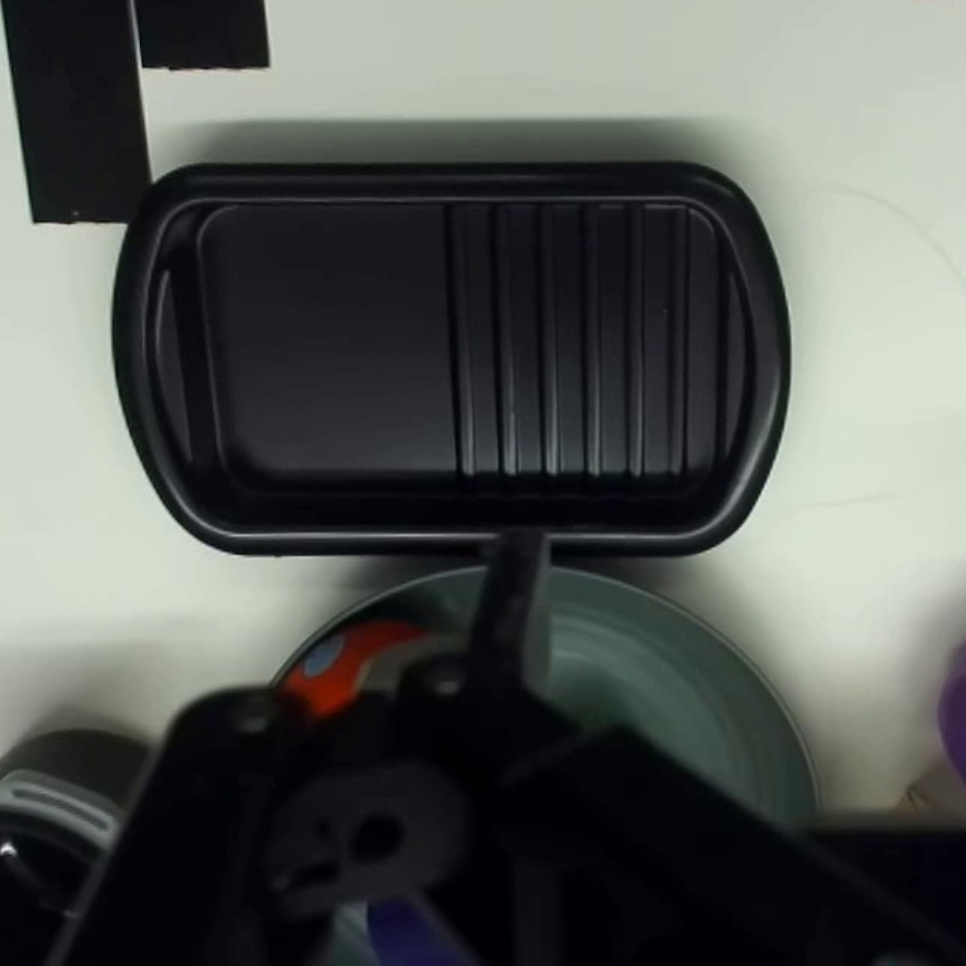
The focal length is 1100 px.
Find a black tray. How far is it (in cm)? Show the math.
Location: (452, 352)
Endpoints: (116, 359), (786, 359)
Apparent span = 786 − 116 = 670 px
True span ≈ 25.5 cm
Depth = focal length × true span / apparent span = 1100 × 25.5 / 670 = 41.9 cm
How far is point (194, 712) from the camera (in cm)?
10.9
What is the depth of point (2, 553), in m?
0.485
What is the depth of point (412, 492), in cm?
46.2
